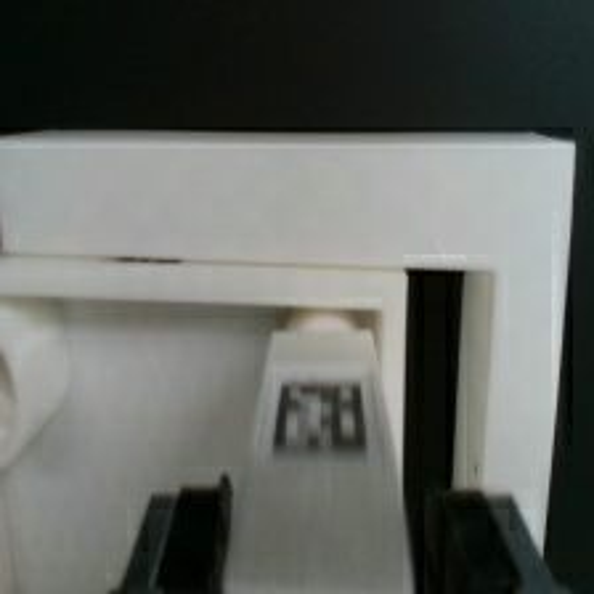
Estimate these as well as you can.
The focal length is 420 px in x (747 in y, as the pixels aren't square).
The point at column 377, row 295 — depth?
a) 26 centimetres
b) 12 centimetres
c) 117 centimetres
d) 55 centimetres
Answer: b
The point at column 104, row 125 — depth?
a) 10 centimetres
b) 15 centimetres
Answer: b
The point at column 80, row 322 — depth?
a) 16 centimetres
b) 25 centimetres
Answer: a
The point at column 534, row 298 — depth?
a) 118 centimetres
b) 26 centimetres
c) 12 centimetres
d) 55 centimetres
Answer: c
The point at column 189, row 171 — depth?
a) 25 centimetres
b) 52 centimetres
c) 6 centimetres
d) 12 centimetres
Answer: d
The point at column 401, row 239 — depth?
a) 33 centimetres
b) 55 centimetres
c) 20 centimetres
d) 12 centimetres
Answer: d
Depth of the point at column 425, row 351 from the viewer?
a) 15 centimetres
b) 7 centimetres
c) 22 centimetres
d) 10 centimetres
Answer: a
